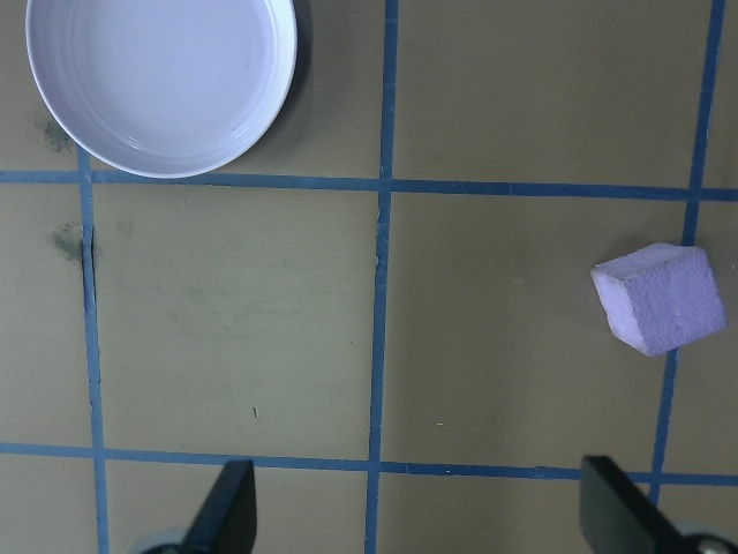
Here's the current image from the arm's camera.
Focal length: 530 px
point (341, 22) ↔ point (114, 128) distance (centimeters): 19.3
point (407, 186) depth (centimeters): 41.8
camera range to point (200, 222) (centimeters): 42.7
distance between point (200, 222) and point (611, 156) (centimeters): 32.6
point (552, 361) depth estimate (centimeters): 43.6
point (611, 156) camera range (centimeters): 40.8
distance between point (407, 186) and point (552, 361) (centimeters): 18.6
